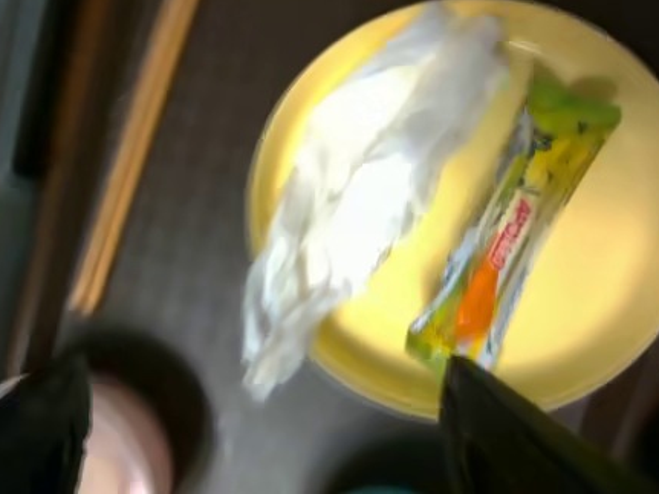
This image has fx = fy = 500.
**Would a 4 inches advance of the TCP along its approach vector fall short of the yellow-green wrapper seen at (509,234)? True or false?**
true

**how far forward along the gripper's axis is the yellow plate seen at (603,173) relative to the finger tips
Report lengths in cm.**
13.2

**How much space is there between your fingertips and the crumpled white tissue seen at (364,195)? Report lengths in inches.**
6.6

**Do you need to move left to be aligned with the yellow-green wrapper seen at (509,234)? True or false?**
false

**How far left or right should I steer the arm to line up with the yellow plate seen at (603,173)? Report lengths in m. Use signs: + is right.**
0.148

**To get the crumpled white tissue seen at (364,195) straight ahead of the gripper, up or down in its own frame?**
down

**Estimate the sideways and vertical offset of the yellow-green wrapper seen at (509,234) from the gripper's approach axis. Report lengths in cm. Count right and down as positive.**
[11.2, 2.9]

